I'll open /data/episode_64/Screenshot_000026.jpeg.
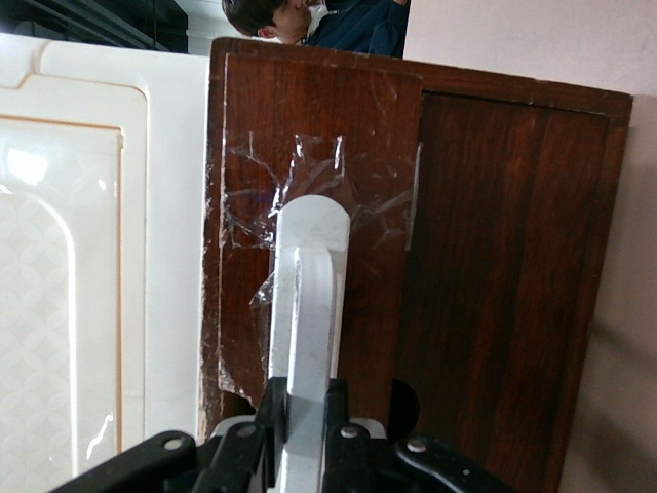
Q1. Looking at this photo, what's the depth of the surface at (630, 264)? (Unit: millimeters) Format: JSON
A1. {"value_mm": 198}

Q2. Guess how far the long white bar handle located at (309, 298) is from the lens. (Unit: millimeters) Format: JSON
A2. {"value_mm": 133}

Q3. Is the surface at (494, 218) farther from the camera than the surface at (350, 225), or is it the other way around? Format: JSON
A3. {"value": "surface at (494, 218)"}

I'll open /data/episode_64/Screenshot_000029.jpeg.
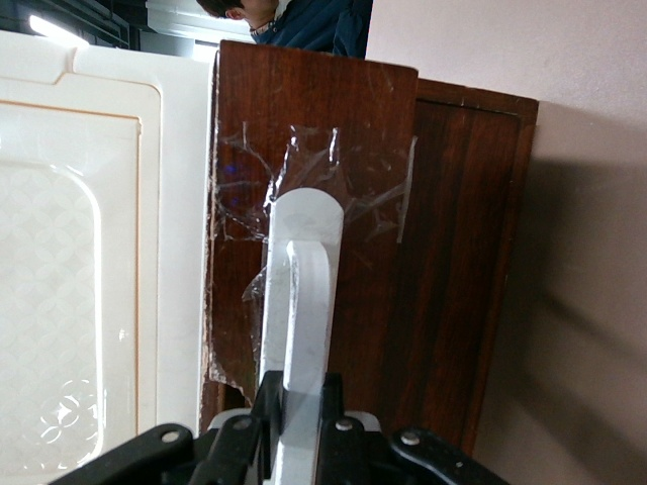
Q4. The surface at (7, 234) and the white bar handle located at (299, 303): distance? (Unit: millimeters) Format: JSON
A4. {"value_mm": 205}

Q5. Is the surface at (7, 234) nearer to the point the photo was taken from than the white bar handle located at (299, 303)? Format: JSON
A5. {"value": false}

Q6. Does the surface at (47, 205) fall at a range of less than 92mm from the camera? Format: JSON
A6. {"value": false}

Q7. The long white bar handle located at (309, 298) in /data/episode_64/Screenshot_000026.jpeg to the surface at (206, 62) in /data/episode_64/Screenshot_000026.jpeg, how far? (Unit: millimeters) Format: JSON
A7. {"value_mm": 127}

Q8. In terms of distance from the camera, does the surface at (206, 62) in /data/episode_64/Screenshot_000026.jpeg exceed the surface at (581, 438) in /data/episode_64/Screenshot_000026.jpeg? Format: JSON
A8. {"value": false}

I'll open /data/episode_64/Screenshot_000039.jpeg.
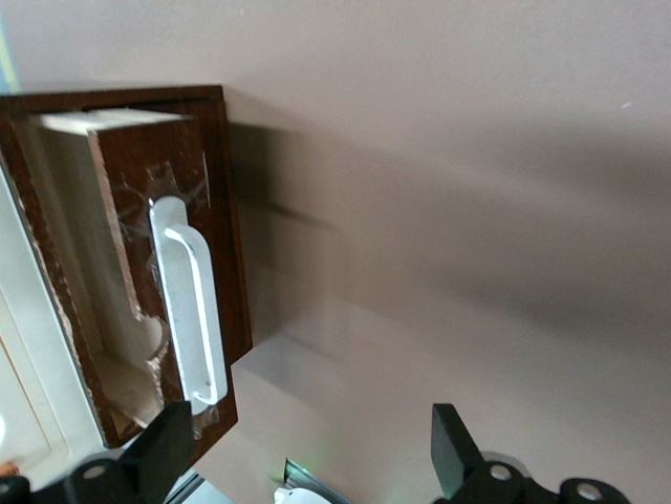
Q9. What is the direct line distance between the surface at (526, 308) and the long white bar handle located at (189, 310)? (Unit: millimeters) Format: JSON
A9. {"value_mm": 282}

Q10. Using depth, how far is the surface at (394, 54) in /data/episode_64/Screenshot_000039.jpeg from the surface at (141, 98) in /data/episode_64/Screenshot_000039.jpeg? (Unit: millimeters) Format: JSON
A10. {"value_mm": 234}

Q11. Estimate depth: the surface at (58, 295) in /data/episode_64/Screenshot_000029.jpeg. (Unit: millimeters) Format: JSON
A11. {"value_mm": 240}

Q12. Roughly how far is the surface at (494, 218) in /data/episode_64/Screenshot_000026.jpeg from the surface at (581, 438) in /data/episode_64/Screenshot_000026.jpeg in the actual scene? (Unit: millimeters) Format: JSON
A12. {"value_mm": 138}

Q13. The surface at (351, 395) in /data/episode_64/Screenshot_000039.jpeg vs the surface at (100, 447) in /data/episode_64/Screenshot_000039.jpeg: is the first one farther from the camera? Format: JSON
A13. {"value": true}

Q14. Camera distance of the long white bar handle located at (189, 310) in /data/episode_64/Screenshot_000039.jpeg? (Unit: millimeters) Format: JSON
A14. {"value_mm": 342}

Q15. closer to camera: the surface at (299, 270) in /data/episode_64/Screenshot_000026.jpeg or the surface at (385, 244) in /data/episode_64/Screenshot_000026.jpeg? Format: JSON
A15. {"value": "surface at (299, 270) in /data/episode_64/Screenshot_000026.jpeg"}

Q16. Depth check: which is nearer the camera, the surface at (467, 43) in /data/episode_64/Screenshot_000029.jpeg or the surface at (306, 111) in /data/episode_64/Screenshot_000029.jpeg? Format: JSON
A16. {"value": "surface at (306, 111) in /data/episode_64/Screenshot_000029.jpeg"}

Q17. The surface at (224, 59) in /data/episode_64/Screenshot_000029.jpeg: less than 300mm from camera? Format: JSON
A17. {"value": true}

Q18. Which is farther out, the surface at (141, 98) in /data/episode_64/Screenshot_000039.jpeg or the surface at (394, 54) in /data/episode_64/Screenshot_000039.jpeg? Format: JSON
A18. {"value": "surface at (141, 98) in /data/episode_64/Screenshot_000039.jpeg"}

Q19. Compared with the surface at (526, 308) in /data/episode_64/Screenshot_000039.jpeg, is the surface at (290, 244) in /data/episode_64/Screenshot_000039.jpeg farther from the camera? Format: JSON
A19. {"value": true}

